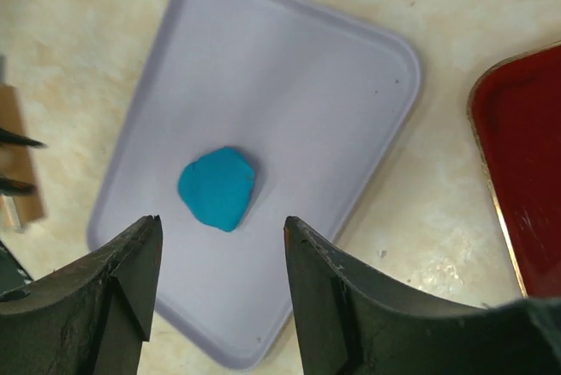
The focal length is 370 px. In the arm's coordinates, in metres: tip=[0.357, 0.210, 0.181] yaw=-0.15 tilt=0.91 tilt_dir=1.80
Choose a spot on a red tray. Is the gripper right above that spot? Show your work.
Red tray: at (531, 98)
Spot straight below the gripper: (311, 189)
Offset right in the picture ≈ 0.139 m
Offset up in the picture ≈ 0.063 m
Picture right, in the arm's axes = (cos(yaw), sin(yaw)) = (cos(-0.15), sin(-0.15)) = (0.989, -0.149)
Picture up, in the arm's axes = (-sin(yaw), cos(yaw)) = (0.149, 0.989)
Move = offset right × picture right + offset up × picture up = 0.139 × (0.989, -0.149) + 0.063 × (0.149, 0.989) = (0.147, 0.042) m
Target = tip + move = (0.357, 0.210) + (0.147, 0.042) = (0.504, 0.252) m
Length of the move = √(0.147² + 0.042²) = 0.153 m
Lined up (within 0.02 m)? 0.153 ≥ 0.02, so no
